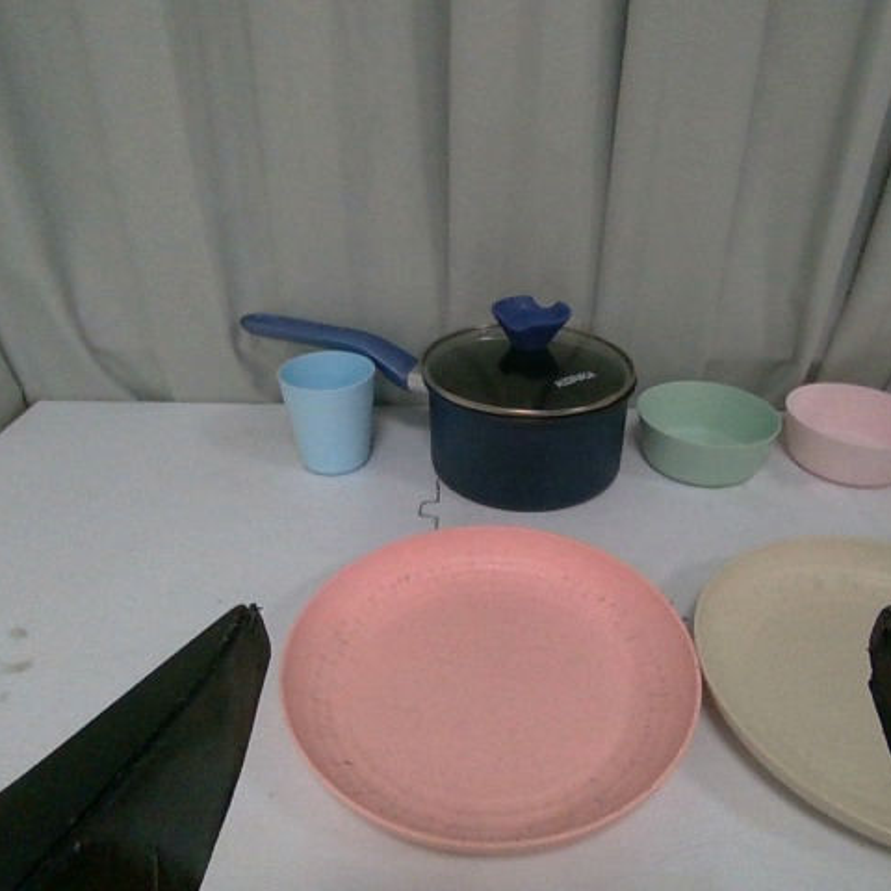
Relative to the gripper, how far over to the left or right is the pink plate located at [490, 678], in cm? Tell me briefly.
Close to 0.5 cm left.

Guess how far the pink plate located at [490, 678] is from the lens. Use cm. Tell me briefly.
That's 43.1 cm.

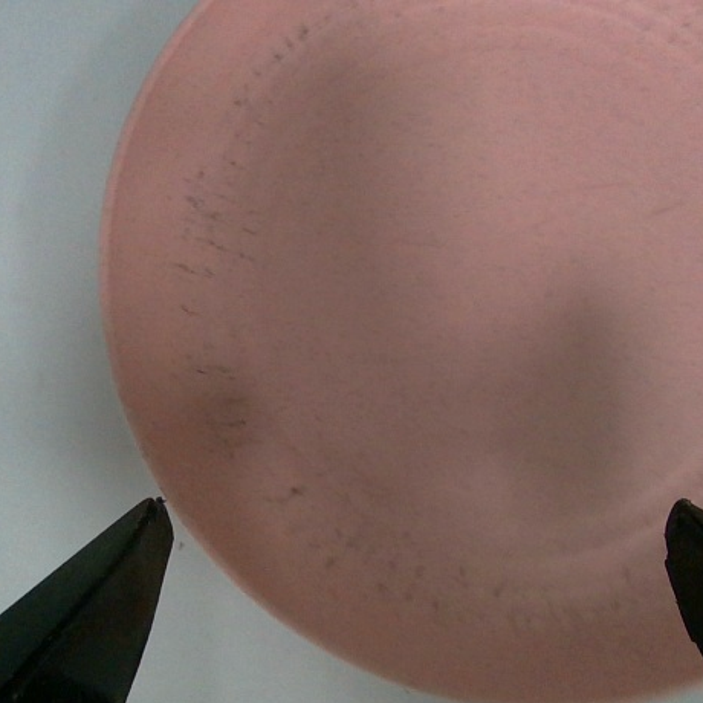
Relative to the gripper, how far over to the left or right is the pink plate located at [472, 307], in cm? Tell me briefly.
Close to 2.7 cm right.

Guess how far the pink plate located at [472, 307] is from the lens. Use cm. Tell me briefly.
That's 17.6 cm.

